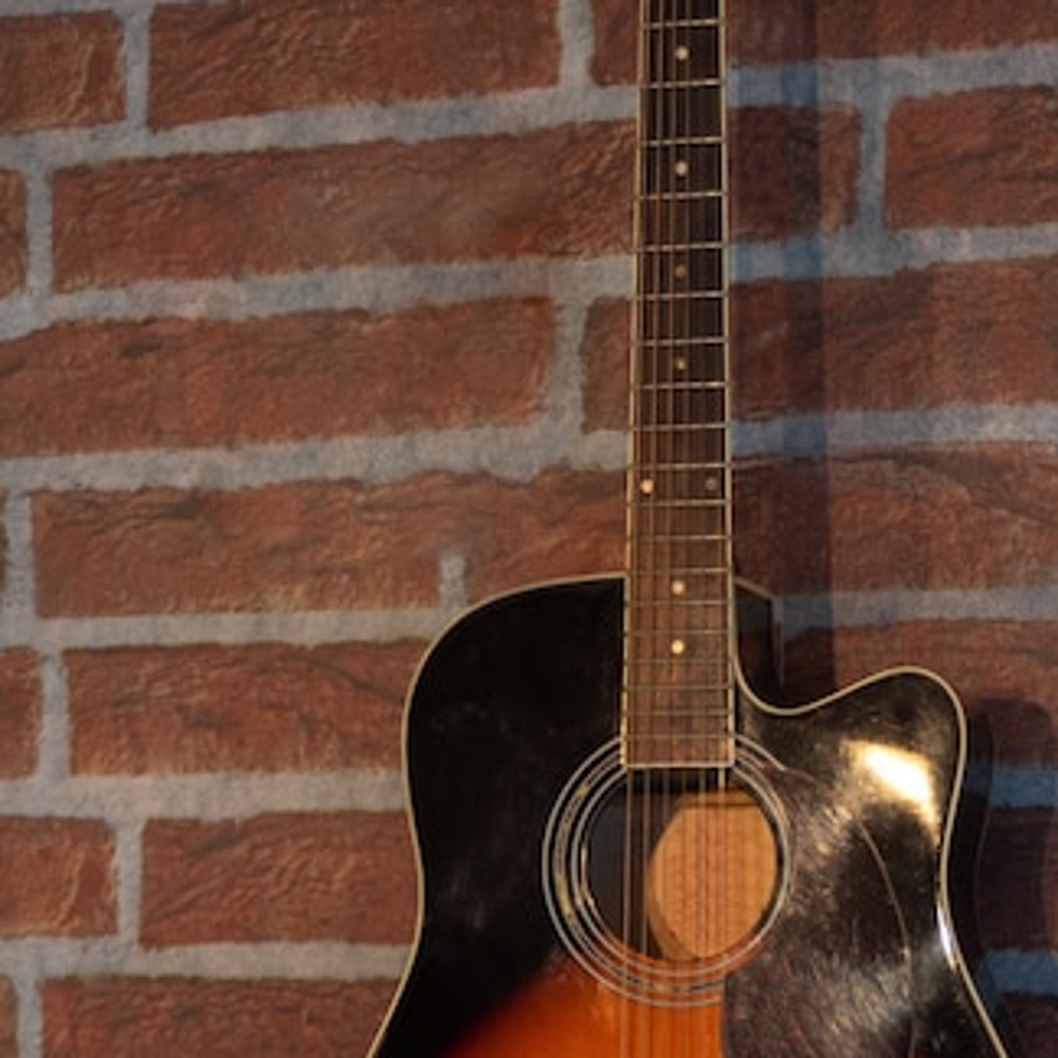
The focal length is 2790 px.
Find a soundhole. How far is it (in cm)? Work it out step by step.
Pixel: (664, 873)
Edge pixels: (556, 922), (778, 821)
Apparent size = sqrt((778 - 556)^2 + (922 - 821)^2) = 244 px
Actual size ≈ 12.5 cm
Depth = focal length * actual size / apparent size = 2790 * 12.5 / 244 = 142.9 cm
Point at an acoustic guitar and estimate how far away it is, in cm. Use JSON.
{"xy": [690, 984], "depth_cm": 141.4}
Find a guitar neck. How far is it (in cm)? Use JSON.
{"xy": [680, 354], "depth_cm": 145.5}
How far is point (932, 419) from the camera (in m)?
1.538
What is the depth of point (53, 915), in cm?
162.2
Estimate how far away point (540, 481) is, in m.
1.580
